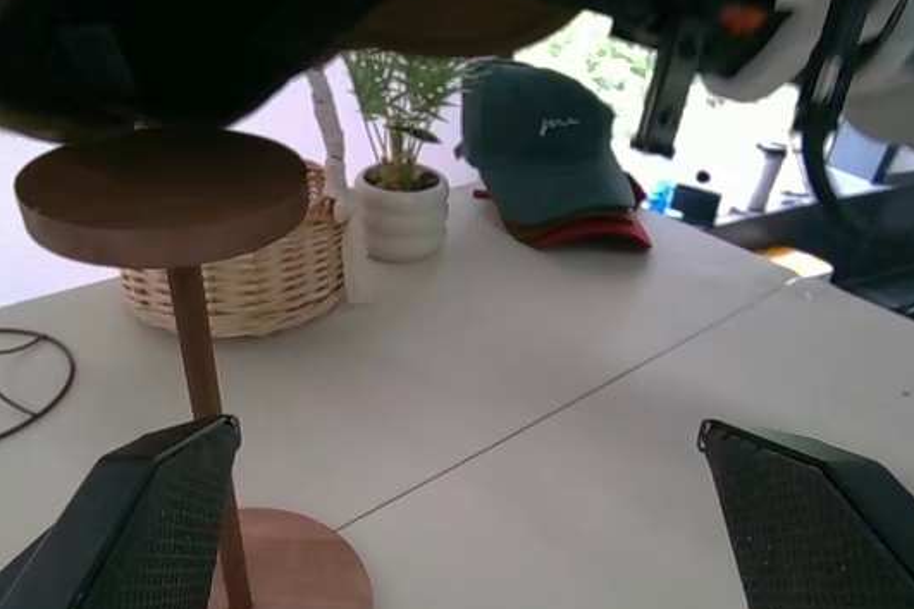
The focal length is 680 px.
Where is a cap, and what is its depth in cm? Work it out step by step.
Position in the image: (537, 131)
Edge pixels: (463, 151), (612, 125)
Span in pixels = √((612 - 463)² + (151 - 125)²) = 151 px
Physical span ≈ 17.9 cm
Distance = focal length · physical span / span in pixels = 680 · 17.9 / 151 = 80.6 cm
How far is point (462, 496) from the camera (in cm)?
45.0
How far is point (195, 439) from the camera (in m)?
0.087
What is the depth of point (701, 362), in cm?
59.2
